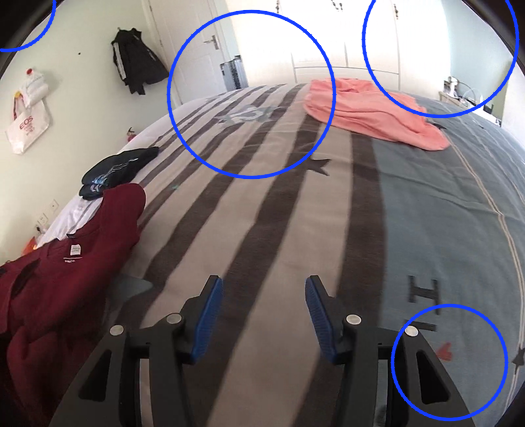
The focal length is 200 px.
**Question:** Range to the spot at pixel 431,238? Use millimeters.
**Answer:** Around 164 millimetres.

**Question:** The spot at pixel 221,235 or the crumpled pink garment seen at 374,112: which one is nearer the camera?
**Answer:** The spot at pixel 221,235.

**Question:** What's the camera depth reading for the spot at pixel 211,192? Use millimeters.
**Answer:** Around 285 millimetres.

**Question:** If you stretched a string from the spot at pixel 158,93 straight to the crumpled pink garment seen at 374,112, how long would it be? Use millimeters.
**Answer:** Around 2603 millimetres.

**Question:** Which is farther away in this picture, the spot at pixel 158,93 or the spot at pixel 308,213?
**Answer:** The spot at pixel 158,93.

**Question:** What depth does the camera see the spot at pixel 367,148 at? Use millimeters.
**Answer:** Around 294 millimetres.

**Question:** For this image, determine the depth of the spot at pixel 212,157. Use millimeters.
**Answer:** Around 370 millimetres.

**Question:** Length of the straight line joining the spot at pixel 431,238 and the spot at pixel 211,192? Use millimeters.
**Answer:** Around 291 millimetres.

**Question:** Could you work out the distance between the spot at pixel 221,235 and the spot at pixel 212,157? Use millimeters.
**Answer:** Around 212 millimetres.

